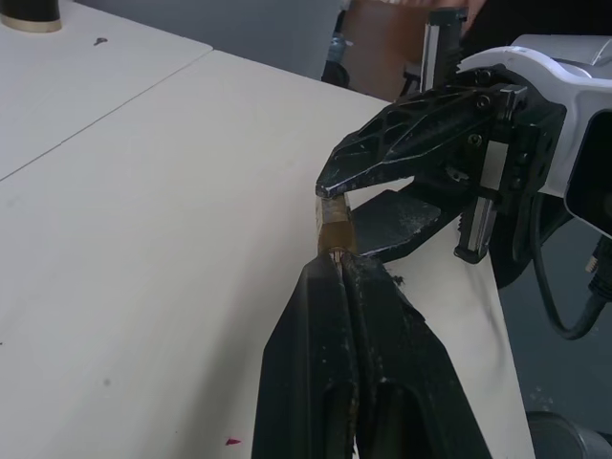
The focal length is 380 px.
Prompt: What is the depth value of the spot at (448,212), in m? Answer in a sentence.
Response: The distance from the camera to the spot at (448,212) is 0.149 meters.

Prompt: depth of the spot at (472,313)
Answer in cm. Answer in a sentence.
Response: From where the picture was taken, the spot at (472,313) is about 28.3 centimeters away.

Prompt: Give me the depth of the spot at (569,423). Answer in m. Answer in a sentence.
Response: The camera sees the spot at (569,423) at a depth of 0.326 meters.

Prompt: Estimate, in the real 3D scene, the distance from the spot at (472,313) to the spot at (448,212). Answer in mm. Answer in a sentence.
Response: The distance separating the spot at (472,313) and the spot at (448,212) is roughly 166 millimeters.

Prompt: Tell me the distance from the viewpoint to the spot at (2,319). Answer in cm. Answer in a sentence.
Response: Looking through the camera, the spot at (2,319) is about 19.1 centimeters away.

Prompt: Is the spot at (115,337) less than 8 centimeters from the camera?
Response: no

